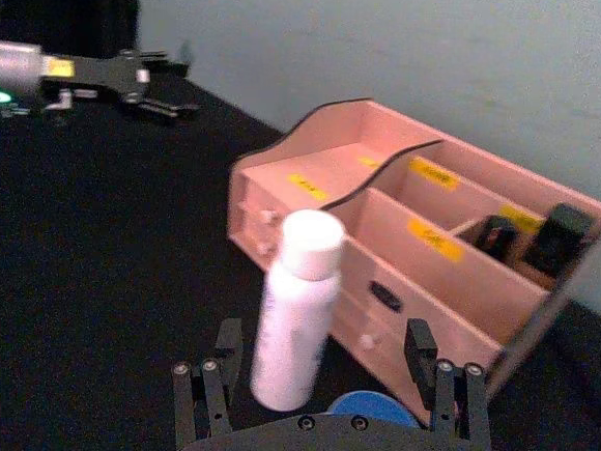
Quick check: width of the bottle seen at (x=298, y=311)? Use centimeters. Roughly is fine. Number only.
4

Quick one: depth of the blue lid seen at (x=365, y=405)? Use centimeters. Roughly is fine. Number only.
24

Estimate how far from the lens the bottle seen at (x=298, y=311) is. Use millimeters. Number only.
227

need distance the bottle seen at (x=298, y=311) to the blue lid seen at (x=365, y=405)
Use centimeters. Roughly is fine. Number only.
7

